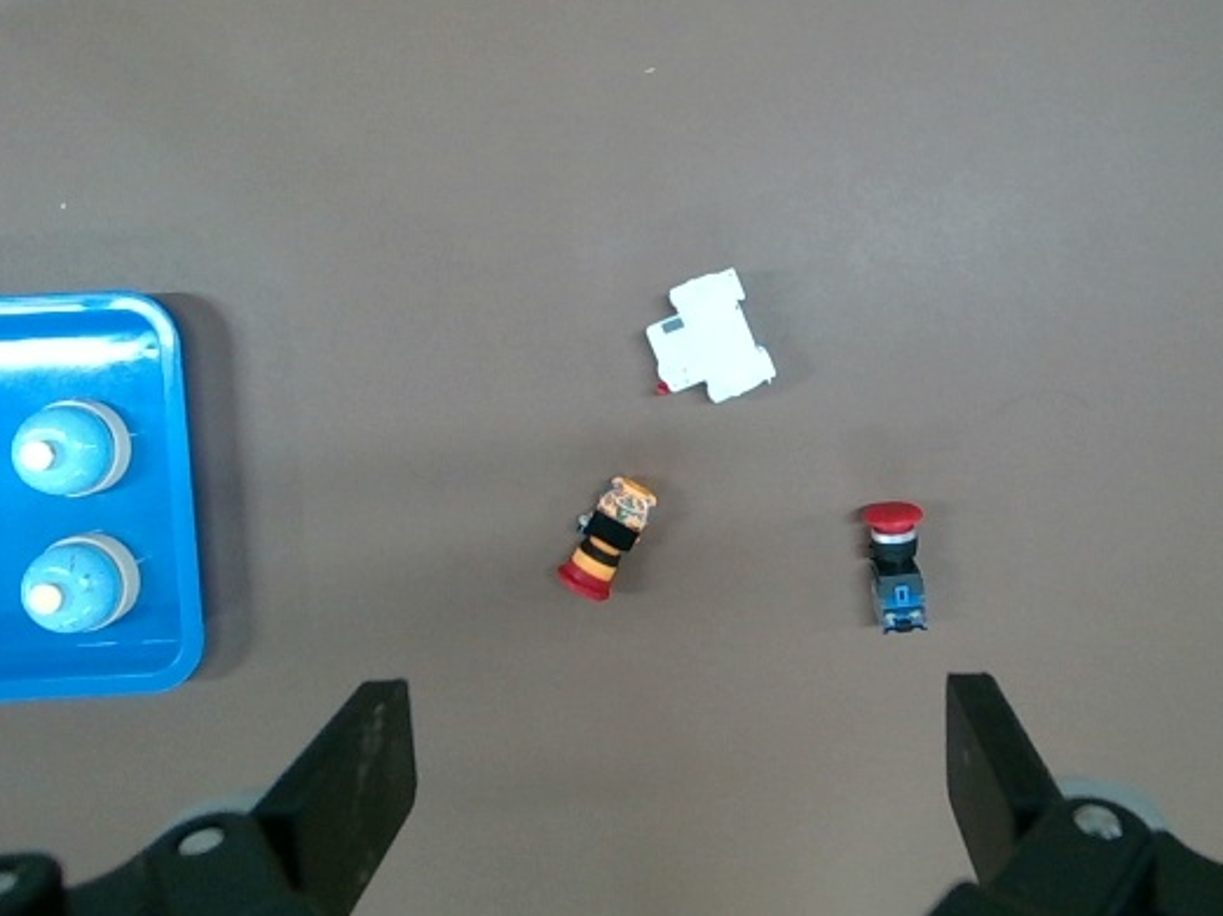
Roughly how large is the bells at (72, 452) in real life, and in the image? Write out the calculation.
Physical size ≈ 6.2 cm
Opposite edges: (72, 401), (72, 497)
Apparent size = 497 - 401 = 96 px
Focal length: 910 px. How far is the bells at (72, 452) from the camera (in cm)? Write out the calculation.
Distance from the camera = focal length * physical size / apparent size = 910 * 6.2 / 96 = 58.8 cm
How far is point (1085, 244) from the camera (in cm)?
59.6
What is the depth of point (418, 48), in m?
0.594
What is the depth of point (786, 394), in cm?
60.3
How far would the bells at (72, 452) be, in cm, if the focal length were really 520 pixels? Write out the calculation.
Distance from the camera = focal length * physical size / apparent size = 520 * 6.2 / 96 = 33.6 cm
